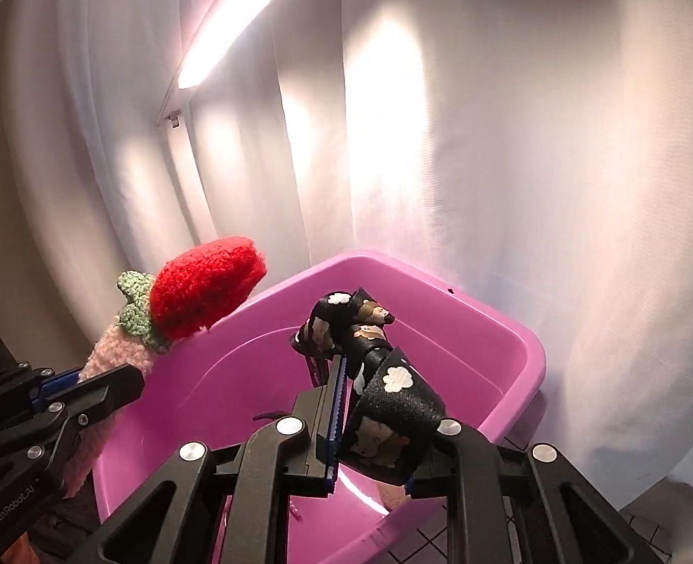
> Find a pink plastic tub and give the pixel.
<493, 350>
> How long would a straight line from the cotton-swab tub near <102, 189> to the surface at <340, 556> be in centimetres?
not in frame
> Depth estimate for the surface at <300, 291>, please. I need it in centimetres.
34
